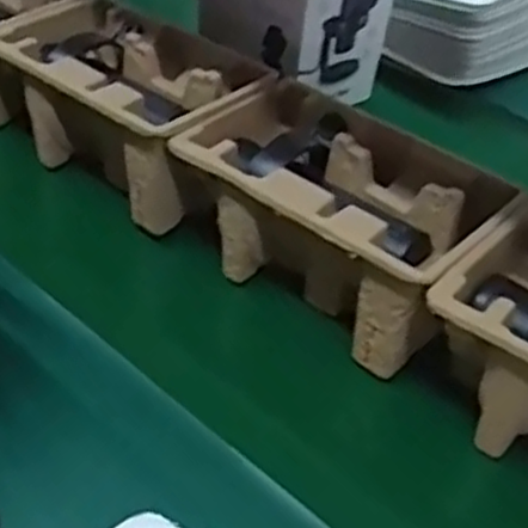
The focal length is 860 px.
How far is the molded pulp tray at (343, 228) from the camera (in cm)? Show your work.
Endpoints: (174, 156), (440, 323)
Physical size ~ 23.6 cm
Apparent size = sqrt((440 - 174)**2 + (323 - 156)**2) = 314 px
Depth = focal length * physical size / apparent size = 860 * 23.6 / 314 = 64.6 cm
